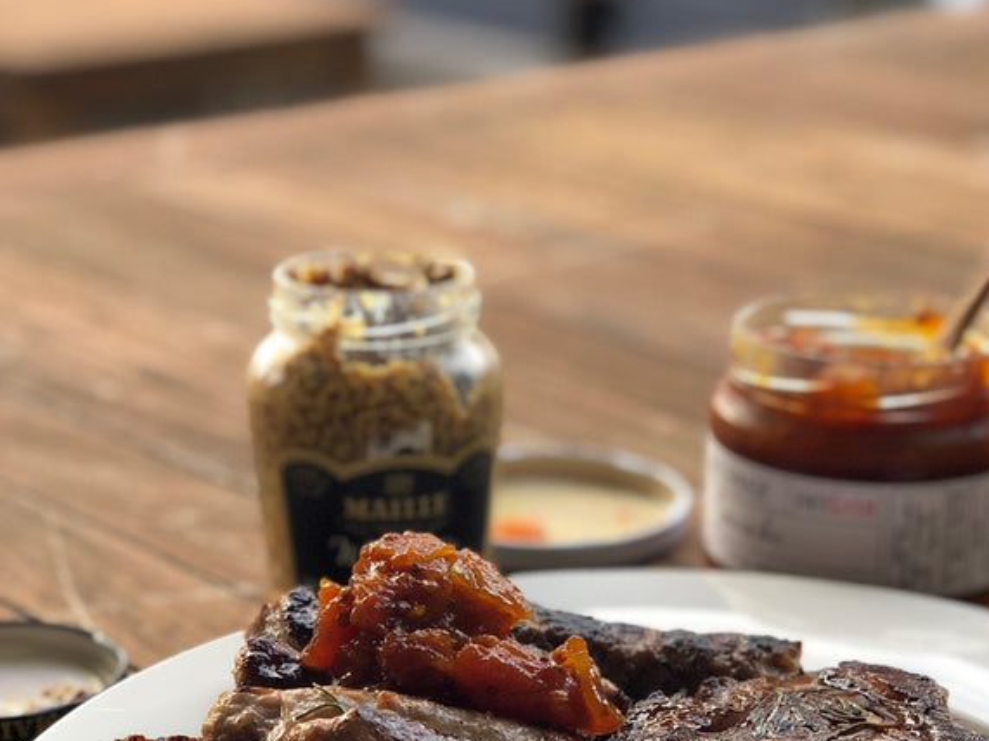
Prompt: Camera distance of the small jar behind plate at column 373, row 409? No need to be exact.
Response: 34 inches

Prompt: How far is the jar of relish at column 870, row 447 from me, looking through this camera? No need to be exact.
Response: 35 inches

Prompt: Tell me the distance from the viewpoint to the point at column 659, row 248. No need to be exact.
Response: 49 inches

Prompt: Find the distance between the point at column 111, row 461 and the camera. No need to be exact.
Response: 40 inches

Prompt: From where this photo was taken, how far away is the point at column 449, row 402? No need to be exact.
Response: 34 inches

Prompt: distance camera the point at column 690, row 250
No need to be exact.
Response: 49 inches

